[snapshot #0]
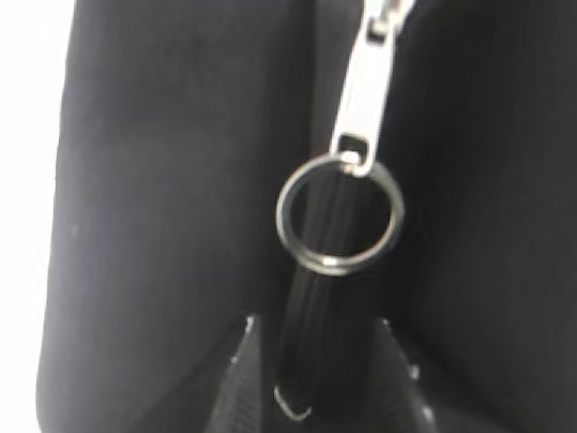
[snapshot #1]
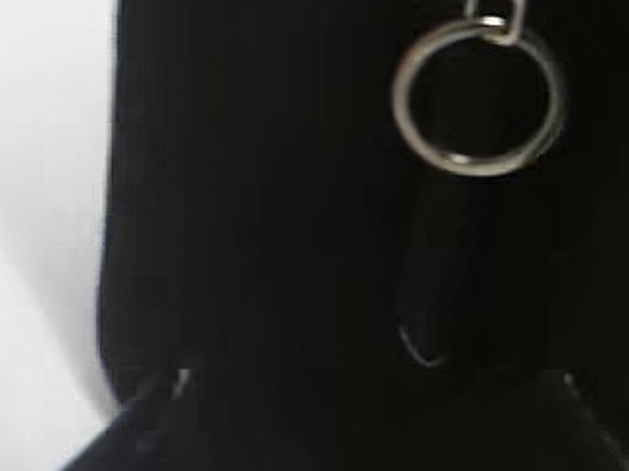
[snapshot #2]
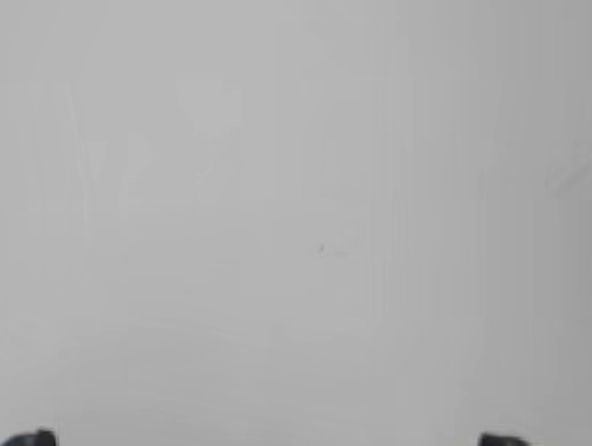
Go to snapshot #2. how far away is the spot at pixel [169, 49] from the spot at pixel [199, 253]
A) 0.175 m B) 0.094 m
A
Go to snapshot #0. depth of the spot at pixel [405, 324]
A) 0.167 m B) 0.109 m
B
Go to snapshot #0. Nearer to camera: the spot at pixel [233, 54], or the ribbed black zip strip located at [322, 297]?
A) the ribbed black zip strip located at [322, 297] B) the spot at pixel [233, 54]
A
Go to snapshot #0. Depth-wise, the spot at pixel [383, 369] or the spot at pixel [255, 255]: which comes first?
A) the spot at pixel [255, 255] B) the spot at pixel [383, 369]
B
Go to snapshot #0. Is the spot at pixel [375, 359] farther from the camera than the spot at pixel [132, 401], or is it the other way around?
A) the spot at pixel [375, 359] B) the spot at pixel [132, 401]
B
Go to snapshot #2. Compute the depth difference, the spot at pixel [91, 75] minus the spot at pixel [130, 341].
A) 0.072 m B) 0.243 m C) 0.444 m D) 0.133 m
D
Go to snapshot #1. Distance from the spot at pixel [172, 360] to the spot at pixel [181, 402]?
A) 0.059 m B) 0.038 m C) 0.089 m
C
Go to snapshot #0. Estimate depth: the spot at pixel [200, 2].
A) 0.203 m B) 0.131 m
B
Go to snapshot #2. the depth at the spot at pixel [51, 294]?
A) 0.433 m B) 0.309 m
A
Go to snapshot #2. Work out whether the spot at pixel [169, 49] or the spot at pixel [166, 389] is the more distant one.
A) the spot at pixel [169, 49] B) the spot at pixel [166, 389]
A
